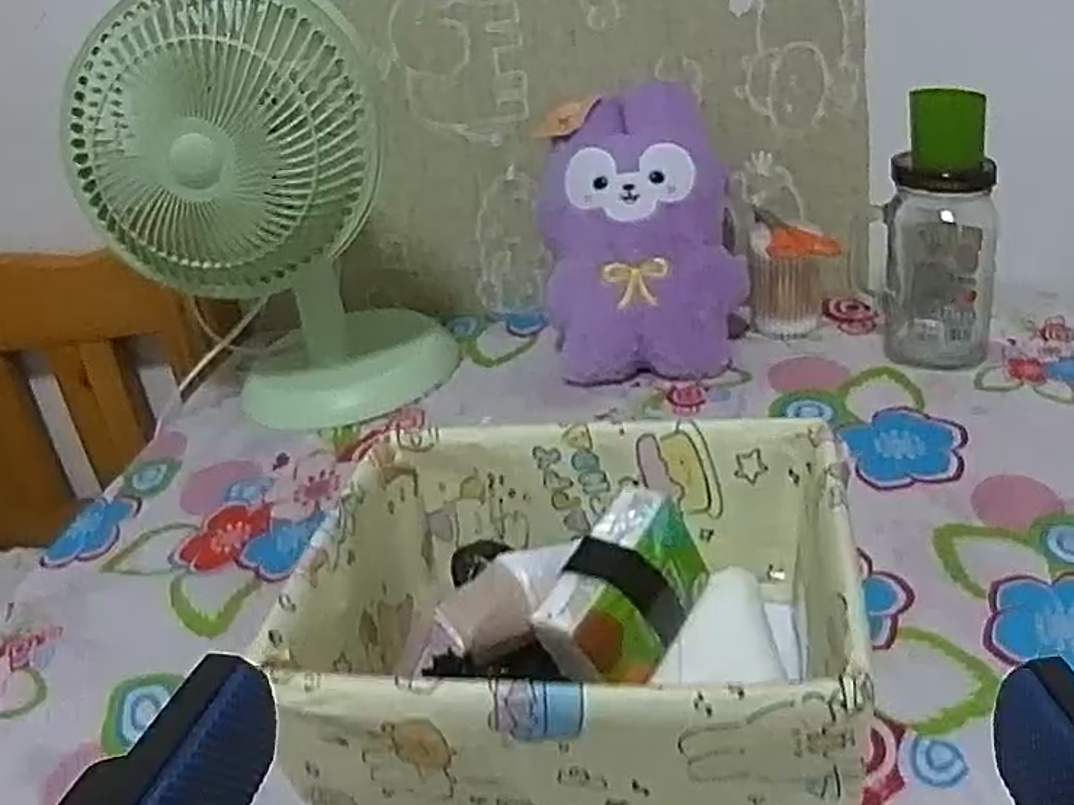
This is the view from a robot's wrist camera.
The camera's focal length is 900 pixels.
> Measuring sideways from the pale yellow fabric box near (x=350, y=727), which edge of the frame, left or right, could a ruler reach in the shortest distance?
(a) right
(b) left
(b)
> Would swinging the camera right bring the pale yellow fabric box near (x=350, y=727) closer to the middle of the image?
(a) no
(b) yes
(a)
